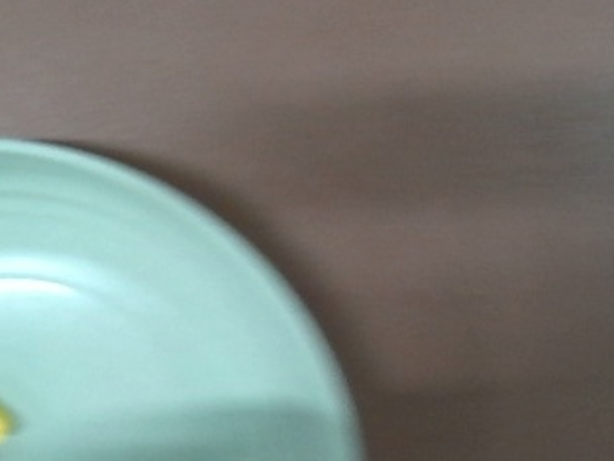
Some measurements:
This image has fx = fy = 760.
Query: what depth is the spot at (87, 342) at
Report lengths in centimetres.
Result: Around 21.4 cm.
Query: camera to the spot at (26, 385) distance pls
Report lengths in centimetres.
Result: It's about 21.5 cm away.
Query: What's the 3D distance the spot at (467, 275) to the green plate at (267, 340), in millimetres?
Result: Close to 62 mm.
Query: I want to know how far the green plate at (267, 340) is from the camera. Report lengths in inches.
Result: Maybe 8.2 in.
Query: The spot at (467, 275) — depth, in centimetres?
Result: It's roughly 22.4 cm from the lens.
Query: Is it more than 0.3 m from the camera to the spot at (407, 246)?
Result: Nope.
